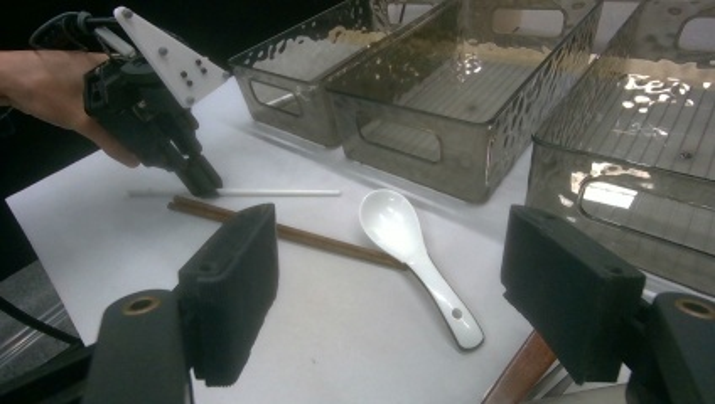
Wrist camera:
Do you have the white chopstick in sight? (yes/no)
yes
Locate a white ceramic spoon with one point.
405,236
